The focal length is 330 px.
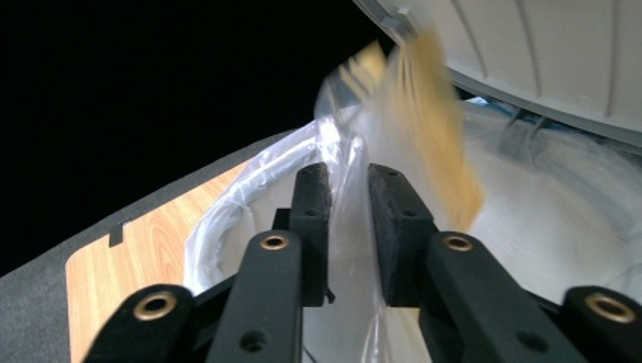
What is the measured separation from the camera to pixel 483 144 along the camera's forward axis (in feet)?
0.699

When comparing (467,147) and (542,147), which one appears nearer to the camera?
(542,147)

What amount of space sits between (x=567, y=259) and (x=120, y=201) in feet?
3.867

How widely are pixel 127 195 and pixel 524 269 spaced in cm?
113.7

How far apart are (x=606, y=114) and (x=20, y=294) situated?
1753 mm

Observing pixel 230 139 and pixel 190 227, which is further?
pixel 230 139

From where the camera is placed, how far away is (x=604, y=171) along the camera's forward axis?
0.530ft

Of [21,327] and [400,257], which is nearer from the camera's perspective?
[400,257]

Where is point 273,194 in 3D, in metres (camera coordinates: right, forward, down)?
(-0.030, 0.216, 0.008)

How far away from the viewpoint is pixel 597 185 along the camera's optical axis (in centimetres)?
16.5

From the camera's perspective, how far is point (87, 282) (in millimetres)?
477

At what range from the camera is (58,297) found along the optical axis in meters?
1.219

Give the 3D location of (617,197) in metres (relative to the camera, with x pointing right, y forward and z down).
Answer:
(0.143, 0.156, 0.007)

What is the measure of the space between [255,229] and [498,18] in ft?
0.565

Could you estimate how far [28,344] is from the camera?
3.609ft

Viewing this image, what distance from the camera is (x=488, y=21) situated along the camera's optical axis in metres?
0.151

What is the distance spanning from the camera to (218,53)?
0.919m

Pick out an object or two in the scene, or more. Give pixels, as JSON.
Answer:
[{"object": "liner film", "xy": [344, 220]}]
